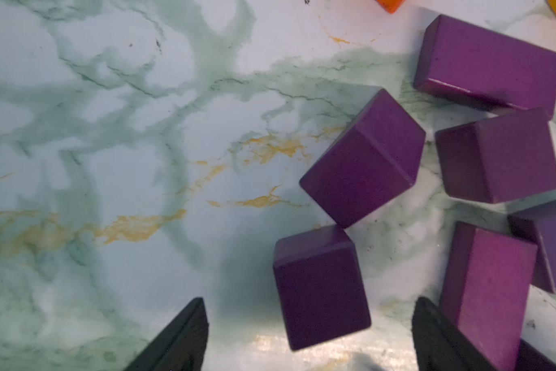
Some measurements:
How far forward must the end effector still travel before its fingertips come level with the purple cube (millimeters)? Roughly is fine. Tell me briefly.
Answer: 5 mm ahead.
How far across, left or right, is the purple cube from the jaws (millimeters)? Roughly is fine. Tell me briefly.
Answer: Around 7 mm right.
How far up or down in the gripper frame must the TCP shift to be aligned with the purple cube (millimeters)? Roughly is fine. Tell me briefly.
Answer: Shift 9 mm up to line up.
